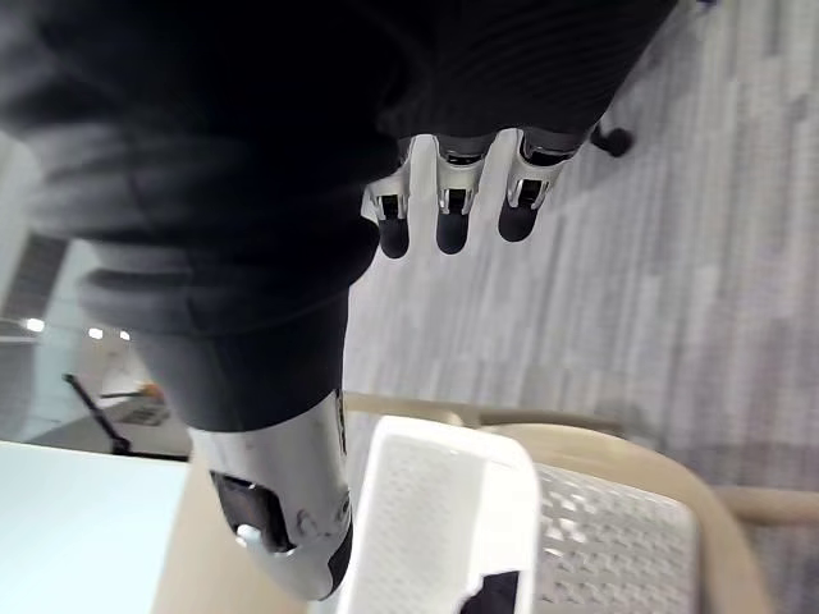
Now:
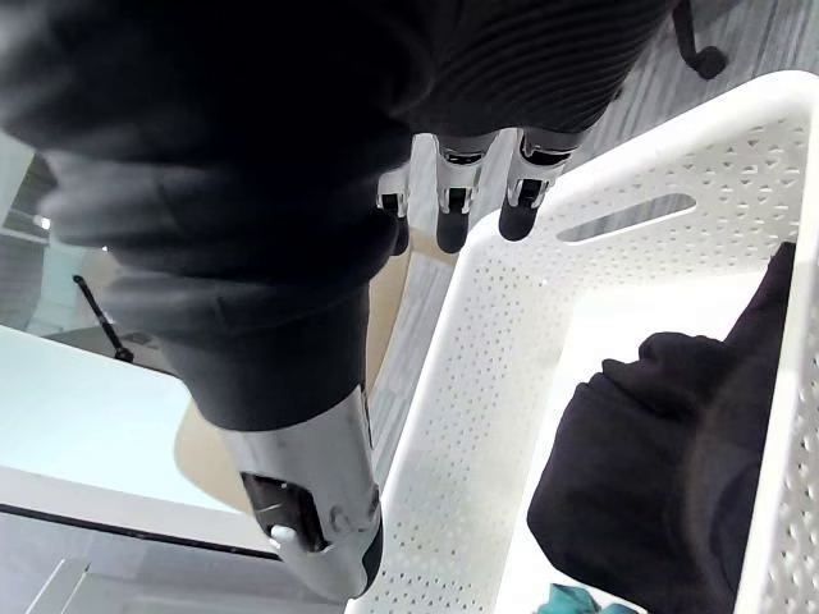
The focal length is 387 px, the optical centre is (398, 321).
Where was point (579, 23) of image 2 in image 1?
on the gripper
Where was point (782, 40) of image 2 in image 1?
[678, 120]
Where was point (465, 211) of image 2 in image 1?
on the gripper
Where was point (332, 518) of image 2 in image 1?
on the gripper
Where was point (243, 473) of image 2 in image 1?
on the gripper
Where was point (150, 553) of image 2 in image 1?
out of view
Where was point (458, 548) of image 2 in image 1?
out of view
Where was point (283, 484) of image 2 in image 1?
on the gripper
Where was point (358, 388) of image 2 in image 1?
on the gripper
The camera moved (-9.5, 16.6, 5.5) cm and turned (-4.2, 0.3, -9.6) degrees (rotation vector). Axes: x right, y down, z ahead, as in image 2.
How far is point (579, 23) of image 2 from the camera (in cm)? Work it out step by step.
Same point in image 1: it moves with the camera, so can't triangulate
Depth by eye ≈ 6.2 cm
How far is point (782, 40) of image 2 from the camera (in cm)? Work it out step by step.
Same point in image 1: (678, 120)
Lens distortion: too large to triangulate
Depth by eye ≈ 69.0 cm
